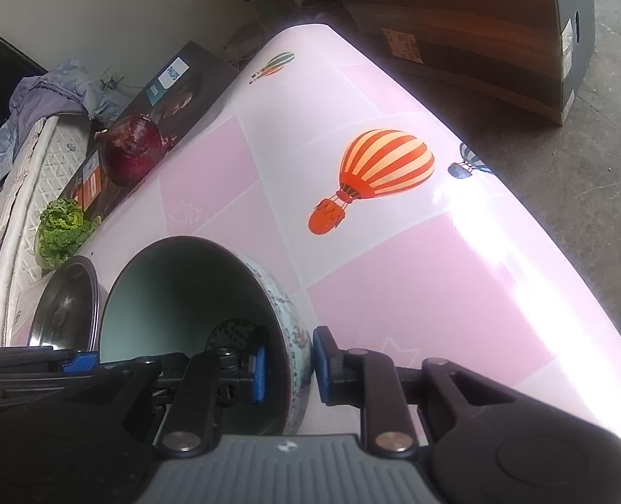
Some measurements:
[request] Give the depth of the steel bowl at (65,304) relative to the camera.
[reply] It's roughly 297mm from the lens.
[request] What distance is the spot at pixel (424,142) from the camera at?
[reply] That's 225mm.
[request] What's the z-distance of the spot at pixel (171,498) from the camera?
[reply] About 41mm.
